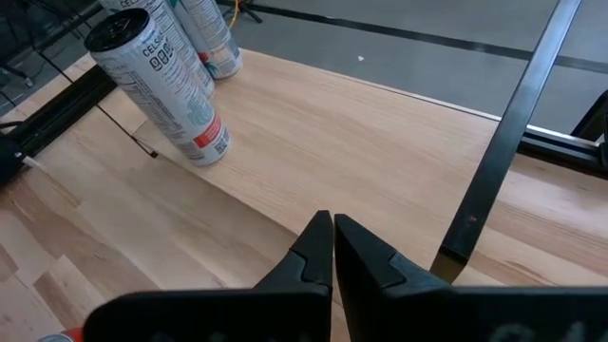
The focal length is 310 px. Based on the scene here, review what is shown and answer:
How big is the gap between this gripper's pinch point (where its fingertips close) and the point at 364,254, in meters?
0.036

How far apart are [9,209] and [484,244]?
623 millimetres

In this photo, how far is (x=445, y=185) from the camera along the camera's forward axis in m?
0.279

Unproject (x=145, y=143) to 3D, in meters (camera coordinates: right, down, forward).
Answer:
(-0.216, -0.035, 0.403)

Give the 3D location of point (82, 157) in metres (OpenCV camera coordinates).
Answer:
(-0.359, -0.021, 0.480)

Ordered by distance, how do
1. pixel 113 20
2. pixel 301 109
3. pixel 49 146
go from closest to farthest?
pixel 113 20 → pixel 301 109 → pixel 49 146

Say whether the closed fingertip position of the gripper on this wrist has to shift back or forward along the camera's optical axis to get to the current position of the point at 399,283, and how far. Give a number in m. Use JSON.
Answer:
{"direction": "back", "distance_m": 0.049}

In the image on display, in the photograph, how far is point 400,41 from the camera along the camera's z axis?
5.783ft

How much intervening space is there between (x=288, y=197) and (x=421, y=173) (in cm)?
13.0

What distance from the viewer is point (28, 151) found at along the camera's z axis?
0.495m

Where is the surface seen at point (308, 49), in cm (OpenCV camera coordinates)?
(-1.5, -74.0, 189.3)

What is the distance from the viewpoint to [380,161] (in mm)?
307

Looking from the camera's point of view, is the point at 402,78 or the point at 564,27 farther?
the point at 402,78

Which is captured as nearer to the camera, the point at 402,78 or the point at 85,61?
the point at 85,61

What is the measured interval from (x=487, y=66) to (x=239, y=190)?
1626 millimetres

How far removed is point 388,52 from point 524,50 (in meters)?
0.671

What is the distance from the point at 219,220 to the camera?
0.365 metres

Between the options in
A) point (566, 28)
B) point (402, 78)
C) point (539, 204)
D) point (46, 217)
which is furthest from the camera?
point (402, 78)

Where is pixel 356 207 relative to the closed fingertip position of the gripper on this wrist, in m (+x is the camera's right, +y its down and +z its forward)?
(0.032, 0.016, 0.177)

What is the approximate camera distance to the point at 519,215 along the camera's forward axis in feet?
0.967

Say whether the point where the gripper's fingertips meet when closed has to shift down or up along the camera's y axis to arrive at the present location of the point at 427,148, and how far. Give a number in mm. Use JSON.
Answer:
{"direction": "up", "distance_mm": 40}

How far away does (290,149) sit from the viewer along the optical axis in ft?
1.117

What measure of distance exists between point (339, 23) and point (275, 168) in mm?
1918

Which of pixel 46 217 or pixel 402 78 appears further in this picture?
pixel 402 78

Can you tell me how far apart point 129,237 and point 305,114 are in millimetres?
263

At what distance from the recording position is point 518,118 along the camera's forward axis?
0.484 feet

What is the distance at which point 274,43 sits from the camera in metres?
2.013
